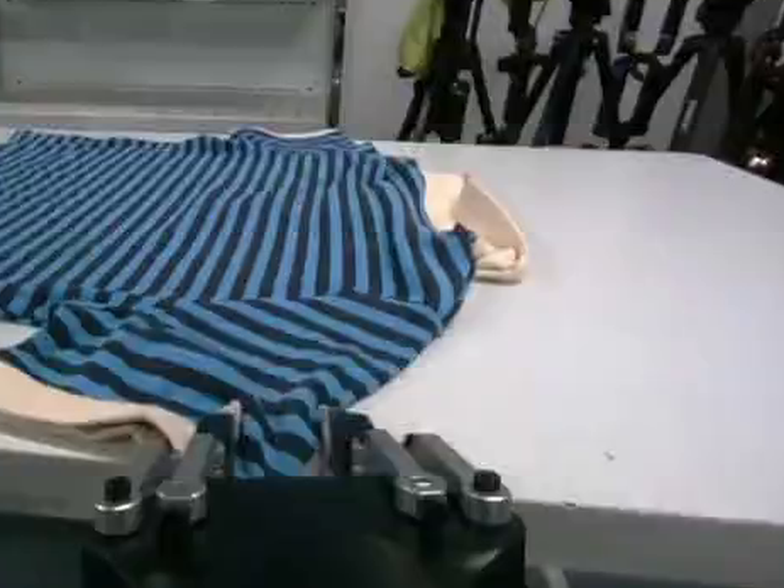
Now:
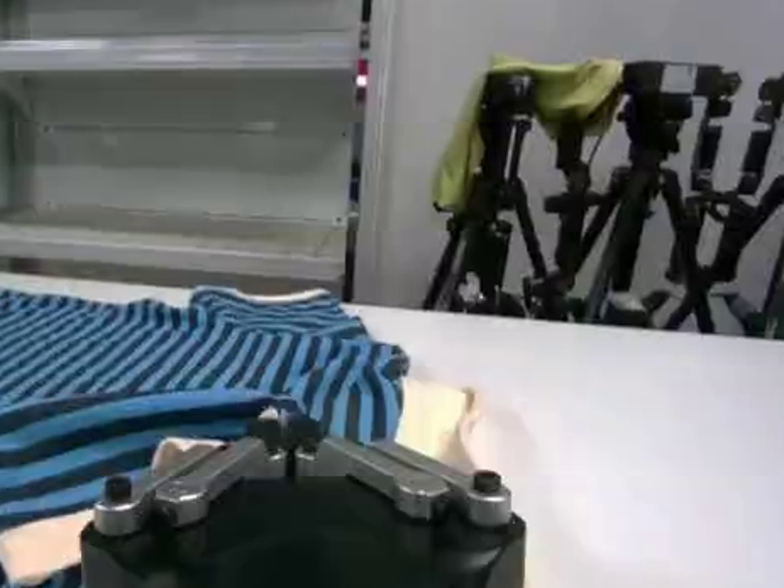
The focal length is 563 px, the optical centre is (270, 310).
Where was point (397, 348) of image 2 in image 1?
[408, 158]
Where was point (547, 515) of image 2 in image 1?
[525, 230]
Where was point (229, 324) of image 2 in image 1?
[272, 151]
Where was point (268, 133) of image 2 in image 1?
[239, 2]
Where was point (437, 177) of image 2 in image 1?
[402, 43]
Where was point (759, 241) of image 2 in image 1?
[668, 97]
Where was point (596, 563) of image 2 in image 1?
[555, 244]
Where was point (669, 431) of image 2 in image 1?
[595, 196]
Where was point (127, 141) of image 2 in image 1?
[98, 14]
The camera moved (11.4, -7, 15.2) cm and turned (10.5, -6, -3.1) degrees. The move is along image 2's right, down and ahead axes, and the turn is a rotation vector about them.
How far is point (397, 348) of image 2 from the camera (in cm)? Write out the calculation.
Same point in image 1: (408, 158)
Lens distortion: small
Without the rotation = (408, 158) rotated by (-10.5, 6, 3.1) degrees = (472, 271)
Shift in y = 271 - 348 = -77 px
Pixels from centre = 271 - 310 = -39 px
Depth = (focal length * move down - pixels from centre * move ahead) / shift = (563 * (-7) - (-39) * 15.2) / (-77) = (-3941 - (-592.8)) / (-77) = -3348.2 / (-77) = 43.5 cm
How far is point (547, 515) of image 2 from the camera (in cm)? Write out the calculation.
Same point in image 1: (525, 230)
Lens distortion: small
Without the rotation = (525, 230) rotated by (-10.5, 6, 3.1) degrees = (599, 348)
Shift in y = 348 - 515 = -167 px
Pixels from centre = 348 - 310 = 38 px
Depth = (focal length * move down - pixels from centre * move ahead) / shift = (563 * (-7) - 38 * 15.2) / (-167) = (-3941 - 577.6) / (-167) = -4518.6 / (-167) = 27.1 cm
